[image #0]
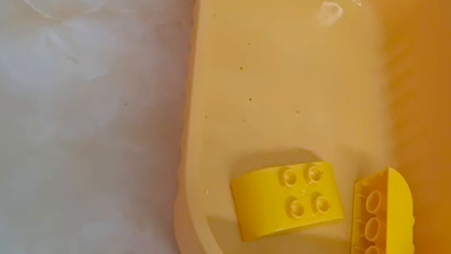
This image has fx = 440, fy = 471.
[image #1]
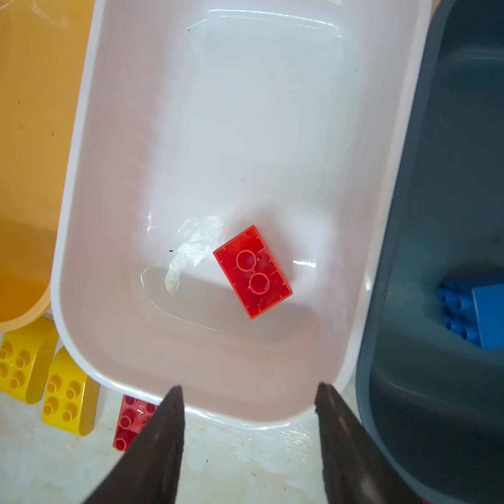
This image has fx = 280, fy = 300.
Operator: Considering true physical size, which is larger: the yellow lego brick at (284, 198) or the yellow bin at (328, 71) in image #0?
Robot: the yellow bin
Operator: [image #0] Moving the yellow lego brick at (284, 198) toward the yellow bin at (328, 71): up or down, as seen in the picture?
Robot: up
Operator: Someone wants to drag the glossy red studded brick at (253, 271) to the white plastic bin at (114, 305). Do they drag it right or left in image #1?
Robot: left
